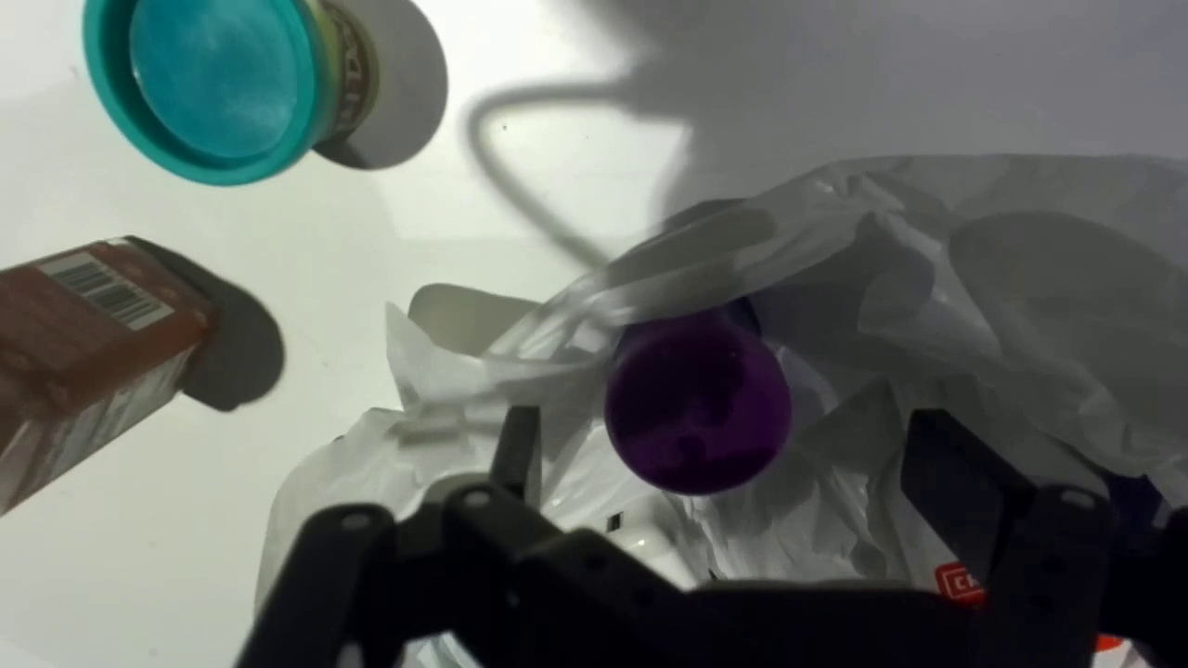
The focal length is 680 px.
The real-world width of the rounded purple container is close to 4 cm.
